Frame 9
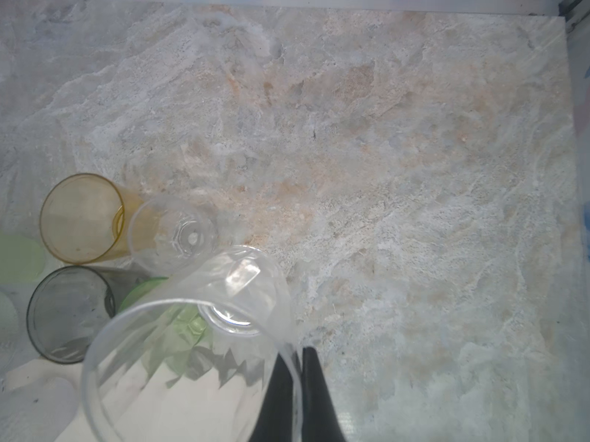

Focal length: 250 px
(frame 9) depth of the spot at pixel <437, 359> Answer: 270 mm
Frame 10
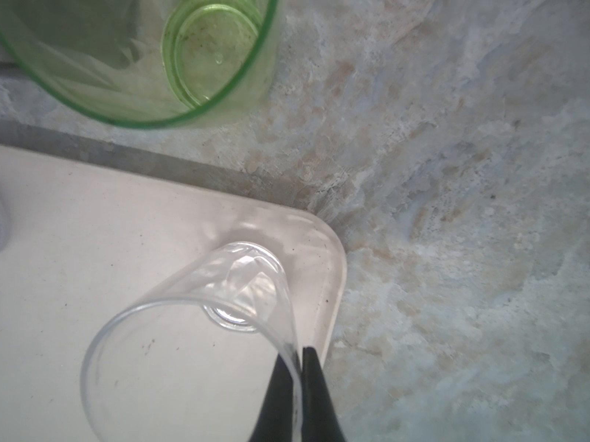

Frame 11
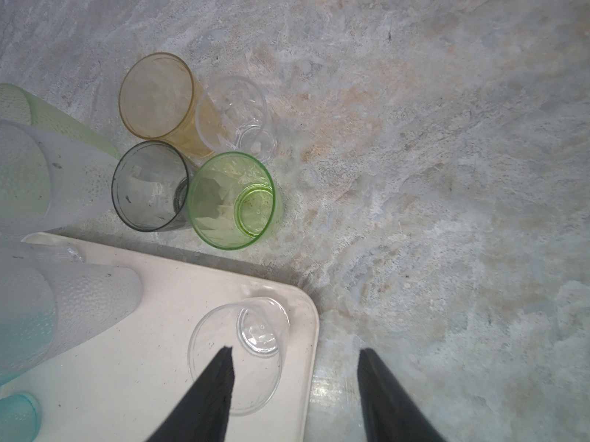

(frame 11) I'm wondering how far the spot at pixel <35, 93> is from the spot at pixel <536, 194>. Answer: 610 mm
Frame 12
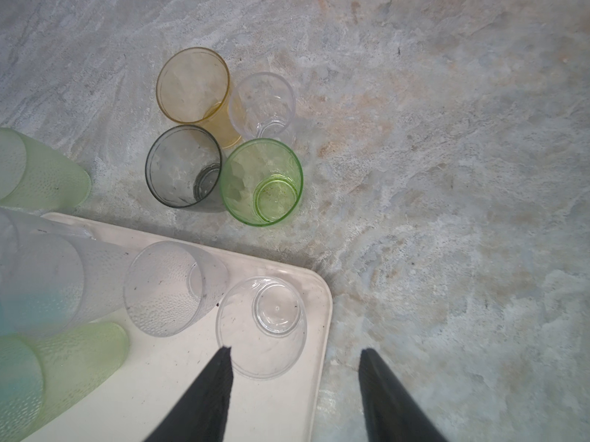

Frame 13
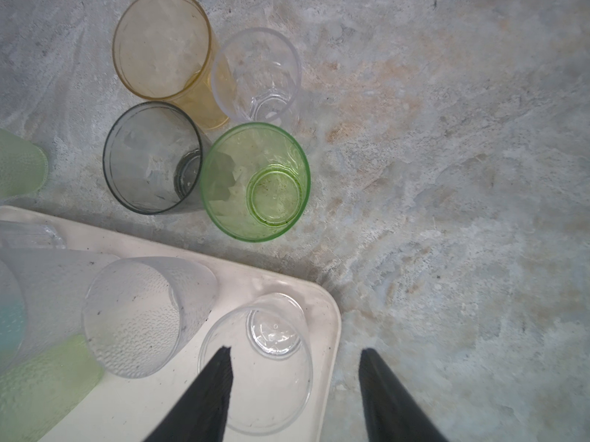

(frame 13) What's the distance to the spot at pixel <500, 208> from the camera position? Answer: 217 mm
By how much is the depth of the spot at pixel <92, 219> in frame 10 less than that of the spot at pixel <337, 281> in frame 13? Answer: 82 mm
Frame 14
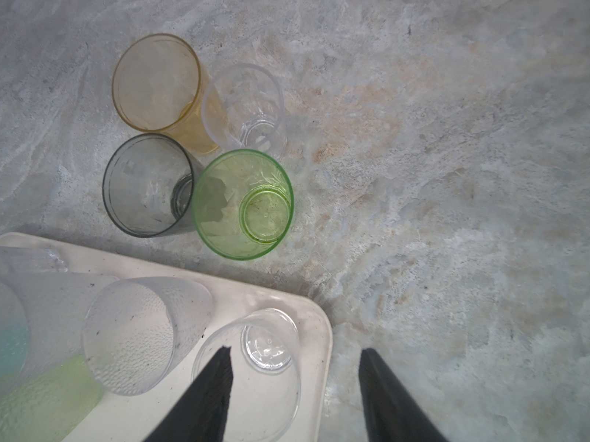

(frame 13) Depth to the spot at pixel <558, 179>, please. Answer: 212 mm
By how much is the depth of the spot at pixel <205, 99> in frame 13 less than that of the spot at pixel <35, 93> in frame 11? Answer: 156 mm
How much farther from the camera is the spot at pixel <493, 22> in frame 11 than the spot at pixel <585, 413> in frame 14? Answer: 43 mm
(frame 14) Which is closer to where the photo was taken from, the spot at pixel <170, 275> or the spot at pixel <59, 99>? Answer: the spot at pixel <170, 275>
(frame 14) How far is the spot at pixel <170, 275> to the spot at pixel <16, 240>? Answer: 187 mm
